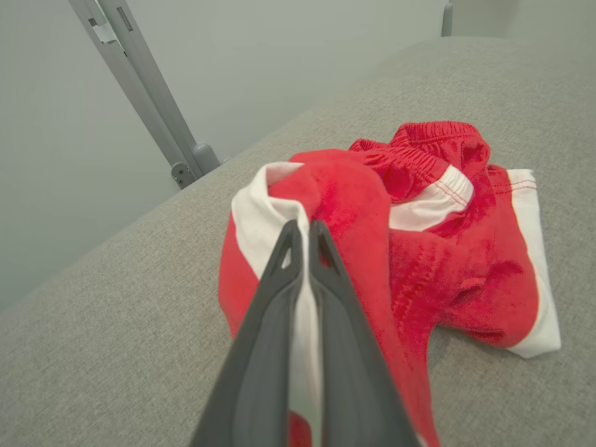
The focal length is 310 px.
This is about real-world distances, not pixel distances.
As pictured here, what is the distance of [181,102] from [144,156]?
12.5cm

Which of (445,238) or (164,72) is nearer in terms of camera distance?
(445,238)

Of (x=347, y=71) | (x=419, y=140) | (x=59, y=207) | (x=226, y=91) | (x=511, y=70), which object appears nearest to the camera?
(x=419, y=140)

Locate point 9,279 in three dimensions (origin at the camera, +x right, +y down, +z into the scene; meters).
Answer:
(-0.480, 0.094, 0.482)

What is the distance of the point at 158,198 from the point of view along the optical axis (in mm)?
601

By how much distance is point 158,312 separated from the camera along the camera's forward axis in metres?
0.210

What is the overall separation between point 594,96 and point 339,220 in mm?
349

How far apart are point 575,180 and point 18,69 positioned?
2.086 feet

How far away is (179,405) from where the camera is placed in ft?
0.542

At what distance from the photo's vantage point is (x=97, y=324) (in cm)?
21.6

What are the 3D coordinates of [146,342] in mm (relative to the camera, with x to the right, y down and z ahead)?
(-98, 77, 196)

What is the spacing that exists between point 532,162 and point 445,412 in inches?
8.01

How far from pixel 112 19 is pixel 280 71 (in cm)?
34.2

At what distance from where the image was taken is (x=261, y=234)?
10.8 cm

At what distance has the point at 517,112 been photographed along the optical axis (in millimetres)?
285

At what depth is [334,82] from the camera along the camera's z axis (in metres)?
0.797

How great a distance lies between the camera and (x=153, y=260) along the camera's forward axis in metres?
0.251

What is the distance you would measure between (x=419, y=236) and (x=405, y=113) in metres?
0.219

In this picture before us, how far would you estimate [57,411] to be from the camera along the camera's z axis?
17.6cm

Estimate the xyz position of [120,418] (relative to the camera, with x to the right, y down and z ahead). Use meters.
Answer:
(-0.099, 0.109, 0.166)

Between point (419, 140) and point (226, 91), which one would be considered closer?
point (419, 140)

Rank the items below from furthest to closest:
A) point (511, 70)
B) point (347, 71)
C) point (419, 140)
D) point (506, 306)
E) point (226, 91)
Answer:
point (347, 71) → point (226, 91) → point (511, 70) → point (419, 140) → point (506, 306)

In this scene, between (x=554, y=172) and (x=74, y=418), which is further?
(x=554, y=172)
